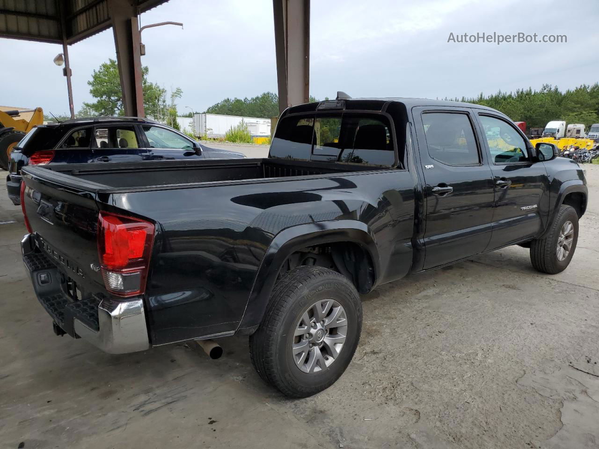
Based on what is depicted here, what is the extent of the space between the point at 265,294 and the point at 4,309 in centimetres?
291

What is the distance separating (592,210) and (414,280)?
249 inches

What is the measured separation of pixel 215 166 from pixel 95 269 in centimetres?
202

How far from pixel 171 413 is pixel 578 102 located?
7342 cm

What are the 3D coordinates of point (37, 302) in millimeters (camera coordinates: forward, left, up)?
(4203, 2394, -712)

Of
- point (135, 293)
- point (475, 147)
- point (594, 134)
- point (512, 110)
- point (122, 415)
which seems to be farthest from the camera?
point (512, 110)

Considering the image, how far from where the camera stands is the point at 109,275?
2076 millimetres

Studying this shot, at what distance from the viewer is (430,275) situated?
16.5ft

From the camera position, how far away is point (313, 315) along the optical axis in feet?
8.89

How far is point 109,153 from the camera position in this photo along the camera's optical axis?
24.8ft

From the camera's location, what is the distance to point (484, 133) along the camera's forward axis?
4023mm

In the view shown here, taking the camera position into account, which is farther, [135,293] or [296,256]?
[296,256]

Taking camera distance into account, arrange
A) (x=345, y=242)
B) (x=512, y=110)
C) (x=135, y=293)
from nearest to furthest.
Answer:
(x=135, y=293) < (x=345, y=242) < (x=512, y=110)

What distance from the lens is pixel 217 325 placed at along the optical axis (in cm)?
235

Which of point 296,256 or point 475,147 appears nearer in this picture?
point 296,256

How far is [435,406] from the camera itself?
8.75 feet

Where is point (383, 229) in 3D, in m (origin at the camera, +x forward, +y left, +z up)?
(3.05, -0.56, -0.03)

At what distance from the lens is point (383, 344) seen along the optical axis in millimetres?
3438

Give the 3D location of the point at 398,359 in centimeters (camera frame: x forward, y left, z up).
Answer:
(321, -69, -94)

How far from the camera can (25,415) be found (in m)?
2.56

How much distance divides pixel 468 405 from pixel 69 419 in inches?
88.7

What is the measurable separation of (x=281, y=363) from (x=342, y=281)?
0.60m
